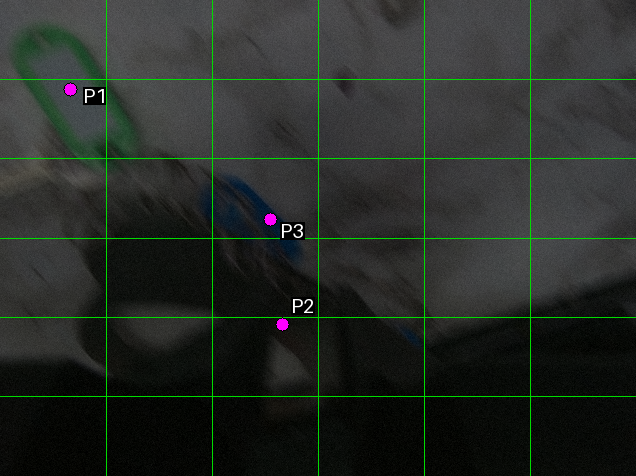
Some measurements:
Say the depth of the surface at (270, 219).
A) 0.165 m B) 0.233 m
A)
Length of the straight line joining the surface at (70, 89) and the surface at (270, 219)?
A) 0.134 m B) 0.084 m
B)
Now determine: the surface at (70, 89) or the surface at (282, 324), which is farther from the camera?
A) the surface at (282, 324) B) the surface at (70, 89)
A)
